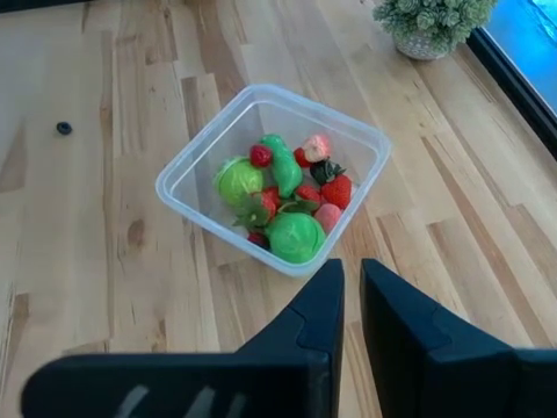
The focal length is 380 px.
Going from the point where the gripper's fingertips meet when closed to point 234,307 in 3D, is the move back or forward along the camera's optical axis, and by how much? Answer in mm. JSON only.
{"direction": "forward", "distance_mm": 249}

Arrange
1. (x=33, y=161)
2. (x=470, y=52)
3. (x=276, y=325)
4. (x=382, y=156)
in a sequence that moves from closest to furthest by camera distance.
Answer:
(x=276, y=325) → (x=382, y=156) → (x=33, y=161) → (x=470, y=52)

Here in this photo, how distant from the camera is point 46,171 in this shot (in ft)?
1.50

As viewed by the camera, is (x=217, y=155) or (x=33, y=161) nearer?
(x=217, y=155)

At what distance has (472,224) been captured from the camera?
0.39m

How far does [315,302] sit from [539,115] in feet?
1.66

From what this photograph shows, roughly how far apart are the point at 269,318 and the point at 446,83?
0.40 metres

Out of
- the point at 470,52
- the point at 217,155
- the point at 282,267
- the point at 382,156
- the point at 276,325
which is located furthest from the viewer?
the point at 470,52

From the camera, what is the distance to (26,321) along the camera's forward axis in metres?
0.36

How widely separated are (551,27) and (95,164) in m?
2.41

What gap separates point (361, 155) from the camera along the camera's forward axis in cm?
39.9

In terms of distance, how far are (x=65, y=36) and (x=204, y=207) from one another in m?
0.40

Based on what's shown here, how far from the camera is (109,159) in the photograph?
46.1 centimetres

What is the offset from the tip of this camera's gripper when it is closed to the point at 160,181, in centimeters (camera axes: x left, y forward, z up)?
(12.6, 24.2, 4.4)

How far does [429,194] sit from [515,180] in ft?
0.35

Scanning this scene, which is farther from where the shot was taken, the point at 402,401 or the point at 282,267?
the point at 282,267

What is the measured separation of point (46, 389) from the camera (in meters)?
0.04

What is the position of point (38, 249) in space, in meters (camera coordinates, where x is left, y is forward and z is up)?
(0.240, 0.402, -0.040)

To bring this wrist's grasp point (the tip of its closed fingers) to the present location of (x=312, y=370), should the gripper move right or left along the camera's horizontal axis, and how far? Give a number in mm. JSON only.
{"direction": "left", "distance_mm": 18}

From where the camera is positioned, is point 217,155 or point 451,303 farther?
point 217,155

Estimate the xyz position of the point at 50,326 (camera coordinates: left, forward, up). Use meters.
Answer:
(0.204, 0.358, -0.106)

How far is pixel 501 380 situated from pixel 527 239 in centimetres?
41.3

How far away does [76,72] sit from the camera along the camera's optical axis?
552mm

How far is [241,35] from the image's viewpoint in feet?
1.92

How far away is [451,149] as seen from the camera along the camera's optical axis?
44.3 centimetres

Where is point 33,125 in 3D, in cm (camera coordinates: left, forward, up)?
(30.4, 49.8, 10.3)

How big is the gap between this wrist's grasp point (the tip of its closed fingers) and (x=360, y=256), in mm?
276
